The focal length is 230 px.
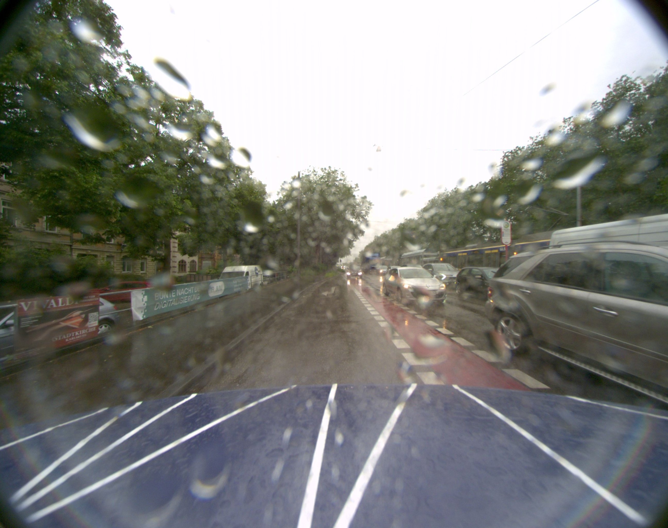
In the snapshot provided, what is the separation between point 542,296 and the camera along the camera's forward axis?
3.33 meters

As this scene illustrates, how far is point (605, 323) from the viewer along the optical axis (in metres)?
2.46

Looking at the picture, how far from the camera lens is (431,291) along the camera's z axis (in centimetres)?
865

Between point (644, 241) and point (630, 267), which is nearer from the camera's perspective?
point (630, 267)

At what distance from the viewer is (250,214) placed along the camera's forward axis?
29505mm

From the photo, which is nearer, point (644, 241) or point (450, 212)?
point (644, 241)

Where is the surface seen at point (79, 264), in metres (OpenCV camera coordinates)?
(-19.31, -0.19, 17.71)

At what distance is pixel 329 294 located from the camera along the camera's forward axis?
535 inches

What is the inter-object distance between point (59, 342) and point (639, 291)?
7999 millimetres

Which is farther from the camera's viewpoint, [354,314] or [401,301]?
[401,301]

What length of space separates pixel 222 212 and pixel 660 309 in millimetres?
23356

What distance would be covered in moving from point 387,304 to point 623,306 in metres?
7.54

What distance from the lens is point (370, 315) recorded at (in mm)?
7728

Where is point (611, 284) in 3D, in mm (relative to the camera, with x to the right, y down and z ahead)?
(3083, 200, 2615)

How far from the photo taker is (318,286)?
17962 mm

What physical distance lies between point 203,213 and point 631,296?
73.9ft

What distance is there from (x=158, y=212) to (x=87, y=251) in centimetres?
2186

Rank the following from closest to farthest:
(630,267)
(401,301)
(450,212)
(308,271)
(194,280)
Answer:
(630,267) < (401,301) < (308,271) < (194,280) < (450,212)

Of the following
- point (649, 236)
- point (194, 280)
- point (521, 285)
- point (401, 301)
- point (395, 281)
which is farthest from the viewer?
point (194, 280)

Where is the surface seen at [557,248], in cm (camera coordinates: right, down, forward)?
(604, -50, 637)

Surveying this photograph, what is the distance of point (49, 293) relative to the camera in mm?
15775

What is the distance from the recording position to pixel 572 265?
3.09 m

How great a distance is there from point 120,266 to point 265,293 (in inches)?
1109
